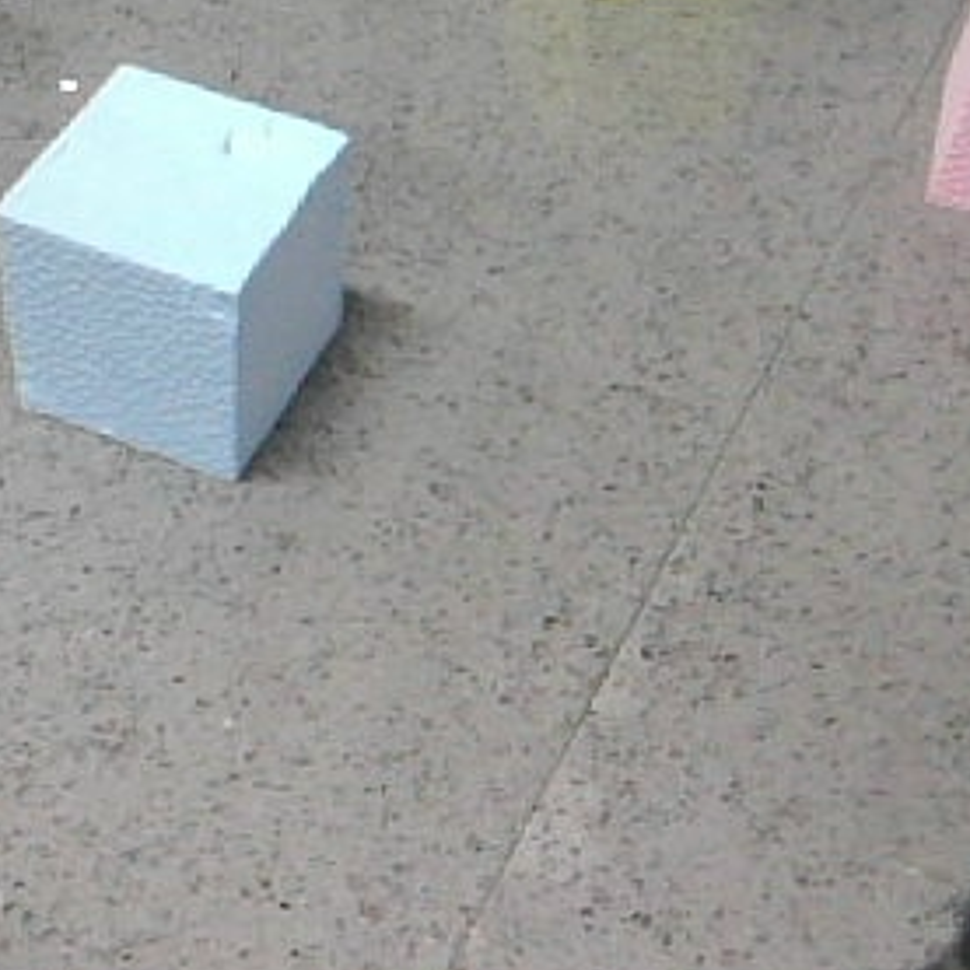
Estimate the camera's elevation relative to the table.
about 11.9 in
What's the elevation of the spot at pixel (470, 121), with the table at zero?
about 0.0 in
